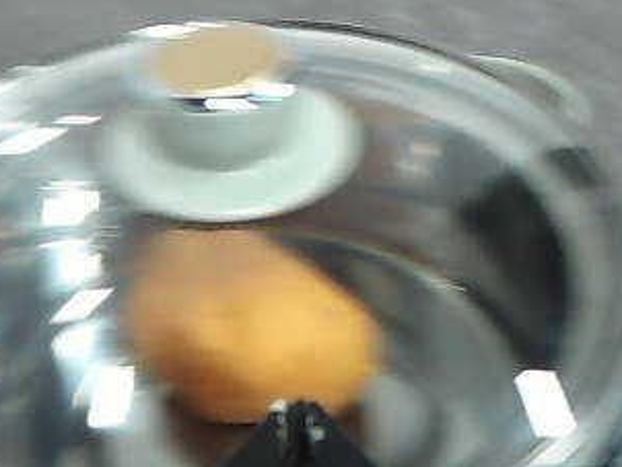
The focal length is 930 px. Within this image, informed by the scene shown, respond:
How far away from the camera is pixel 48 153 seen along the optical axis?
1.121ft

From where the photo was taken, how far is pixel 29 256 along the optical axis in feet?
1.099

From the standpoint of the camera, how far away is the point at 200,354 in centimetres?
29.3

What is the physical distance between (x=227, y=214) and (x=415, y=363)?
0.146m

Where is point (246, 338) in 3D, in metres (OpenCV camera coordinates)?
(-0.020, 0.033, 0.290)

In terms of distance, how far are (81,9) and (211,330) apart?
0.444m

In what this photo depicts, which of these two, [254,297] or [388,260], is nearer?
[254,297]

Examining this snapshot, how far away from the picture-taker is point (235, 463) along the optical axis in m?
0.108

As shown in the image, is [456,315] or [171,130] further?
[456,315]

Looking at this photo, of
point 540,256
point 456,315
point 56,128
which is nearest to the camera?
point 540,256

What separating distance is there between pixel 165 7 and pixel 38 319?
15.17 inches

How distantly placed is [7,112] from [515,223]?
7.35 inches

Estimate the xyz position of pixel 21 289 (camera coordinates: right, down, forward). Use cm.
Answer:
(-10.2, 2.0, 32.9)

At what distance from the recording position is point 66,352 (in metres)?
0.339

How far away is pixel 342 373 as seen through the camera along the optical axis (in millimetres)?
299

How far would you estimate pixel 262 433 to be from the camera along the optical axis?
0.387 feet

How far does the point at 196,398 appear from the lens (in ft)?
0.987

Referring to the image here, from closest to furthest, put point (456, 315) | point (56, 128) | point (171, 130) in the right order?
point (171, 130) < point (56, 128) < point (456, 315)

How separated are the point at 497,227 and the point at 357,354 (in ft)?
0.246

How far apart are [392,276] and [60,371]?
0.133 m

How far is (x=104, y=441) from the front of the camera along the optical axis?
0.318 meters

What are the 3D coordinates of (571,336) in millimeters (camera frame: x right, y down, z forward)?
(74, 29, 268)

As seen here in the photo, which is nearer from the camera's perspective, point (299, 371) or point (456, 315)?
point (299, 371)
